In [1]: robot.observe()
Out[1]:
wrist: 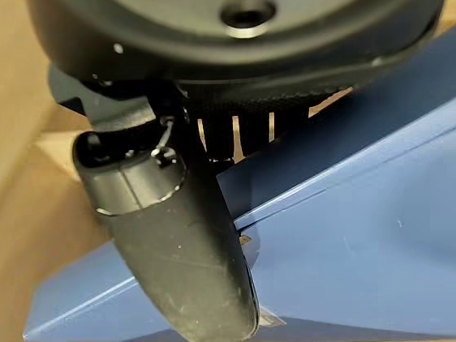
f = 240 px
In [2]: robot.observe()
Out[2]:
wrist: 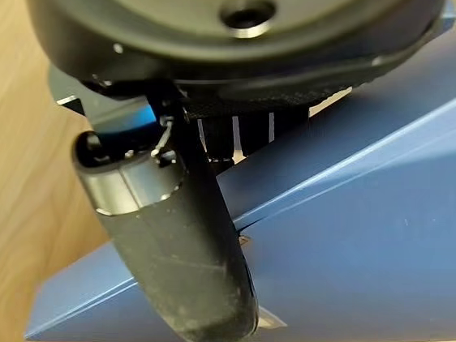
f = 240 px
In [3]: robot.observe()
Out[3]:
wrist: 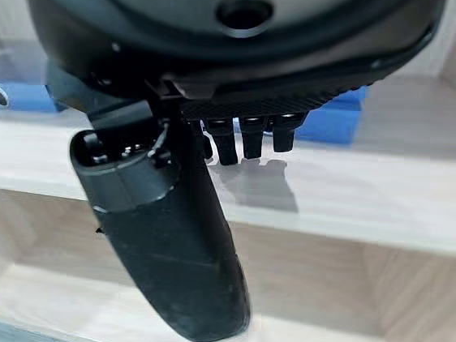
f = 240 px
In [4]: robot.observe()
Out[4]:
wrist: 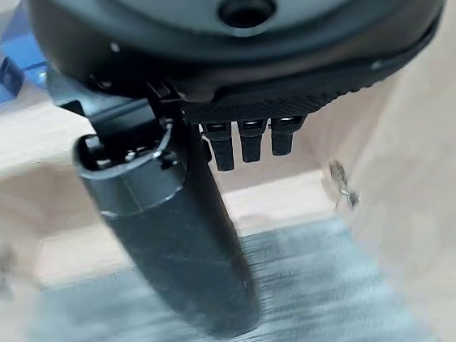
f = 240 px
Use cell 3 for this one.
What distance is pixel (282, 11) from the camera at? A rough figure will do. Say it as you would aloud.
four centimetres
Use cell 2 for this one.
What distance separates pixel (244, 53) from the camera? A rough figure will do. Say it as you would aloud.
five centimetres
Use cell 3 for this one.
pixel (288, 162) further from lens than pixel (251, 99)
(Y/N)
Y
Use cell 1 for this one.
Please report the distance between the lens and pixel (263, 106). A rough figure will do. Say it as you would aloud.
eight centimetres
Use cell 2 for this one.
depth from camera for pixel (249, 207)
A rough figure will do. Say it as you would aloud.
nine centimetres
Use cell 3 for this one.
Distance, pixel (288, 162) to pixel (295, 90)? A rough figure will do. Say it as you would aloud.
fifteen centimetres
